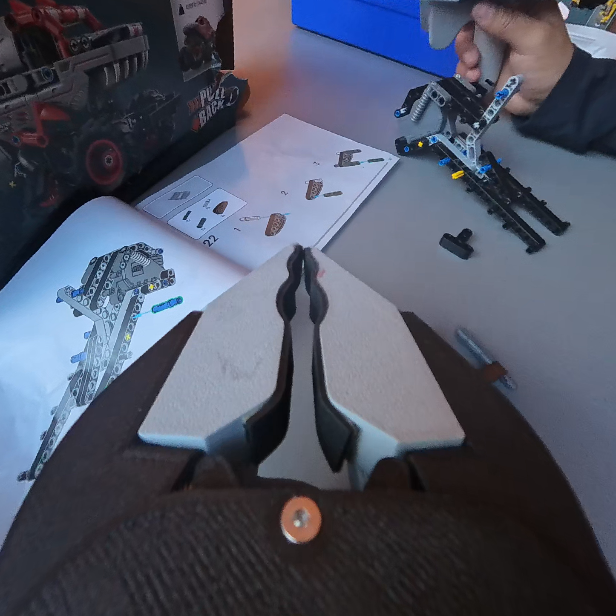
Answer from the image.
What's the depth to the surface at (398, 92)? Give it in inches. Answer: 15.1 inches
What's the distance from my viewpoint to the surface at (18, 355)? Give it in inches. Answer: 6.7 inches
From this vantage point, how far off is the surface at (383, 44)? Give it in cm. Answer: 42.6 centimetres
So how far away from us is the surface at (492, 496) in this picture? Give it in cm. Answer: 5.9 centimetres
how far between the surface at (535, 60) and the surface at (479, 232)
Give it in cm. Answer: 18.1 centimetres
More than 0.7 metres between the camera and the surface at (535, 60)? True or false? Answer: false
